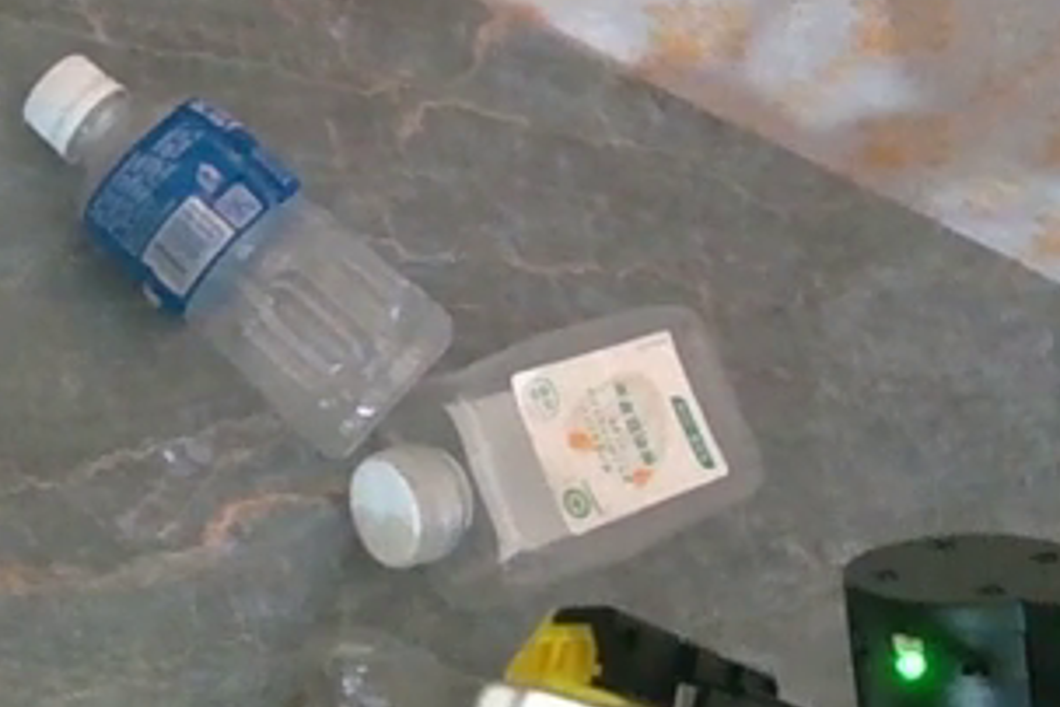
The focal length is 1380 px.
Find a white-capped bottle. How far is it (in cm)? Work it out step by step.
Position in the image: (194, 208)
Edge pixels: (46, 74), (400, 397)
Apparent size = sqrt((400 - 46)^2 + (397 - 74)^2) = 479 px
True size: about 16.0 cm
Depth = focal length * true size / apparent size = 1380 * 16.0 / 479 = 46.1 cm
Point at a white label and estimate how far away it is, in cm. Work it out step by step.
Position in the image: (613, 418)
Edge pixels: (589, 353), (650, 506)
Apparent size = sqrt((650 - 589)^2 + (506 - 353)^2) = 165 px
True size: about 6.0 cm
Depth = focal length * true size / apparent size = 1380 * 6.0 / 165 = 50.2 cm
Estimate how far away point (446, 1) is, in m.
0.626
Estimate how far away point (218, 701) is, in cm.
43.8
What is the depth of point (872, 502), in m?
0.647
